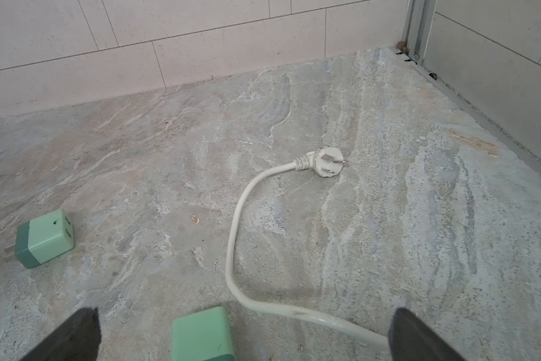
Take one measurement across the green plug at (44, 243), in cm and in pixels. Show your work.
Actual size ≈ 4.4 cm
Endpoints: (32, 219), (52, 258)
Apparent size = √((52 - 32)² + (258 - 219)²) = 44 px
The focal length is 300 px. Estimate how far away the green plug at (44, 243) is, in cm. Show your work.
Depth = focal length · actual size / apparent size = 300 · 4.4 / 44 = 30.0 cm
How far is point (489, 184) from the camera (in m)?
0.29
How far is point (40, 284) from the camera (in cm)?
29.0
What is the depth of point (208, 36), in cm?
54.4
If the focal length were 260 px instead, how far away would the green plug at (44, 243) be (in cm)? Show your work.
Depth = focal length · actual size / apparent size = 260 · 4.4 / 44 = 26.0 cm
